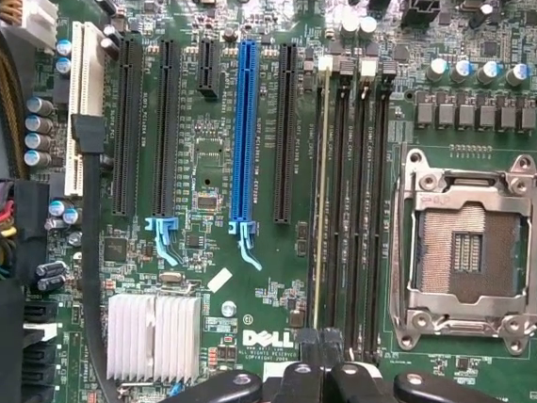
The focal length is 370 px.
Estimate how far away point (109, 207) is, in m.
0.195
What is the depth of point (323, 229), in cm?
18.9
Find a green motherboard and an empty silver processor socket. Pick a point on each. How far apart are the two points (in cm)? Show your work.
Green motherboard: pixel (235, 298), depth ≈ 19.3 cm
Empty silver processor socket: pixel (470, 245), depth ≈ 18.9 cm
Gap across the image ≈ 12.4 cm
Depth gap = 19.3 - 18.9 = 0.4 cm
Straight-line distance = sqrt(gap across the image^2 + depth gap^2) = sqrt(12.4^2 + 0.4^2) = 12.4 cm
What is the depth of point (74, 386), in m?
0.195
